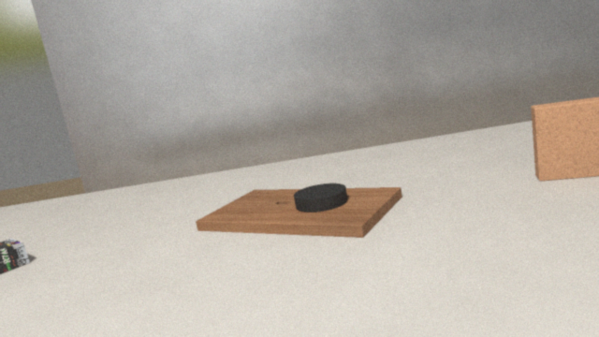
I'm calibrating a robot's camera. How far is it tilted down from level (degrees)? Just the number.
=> 12
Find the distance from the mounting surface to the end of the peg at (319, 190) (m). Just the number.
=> 0.010
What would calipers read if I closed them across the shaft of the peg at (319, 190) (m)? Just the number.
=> 0.041
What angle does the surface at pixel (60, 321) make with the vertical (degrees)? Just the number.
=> 90
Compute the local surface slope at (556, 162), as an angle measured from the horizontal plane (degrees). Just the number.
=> 90
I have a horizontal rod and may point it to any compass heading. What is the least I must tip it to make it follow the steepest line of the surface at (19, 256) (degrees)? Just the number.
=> 90
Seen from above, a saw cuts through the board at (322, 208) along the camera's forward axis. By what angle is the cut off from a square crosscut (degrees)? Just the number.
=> 30
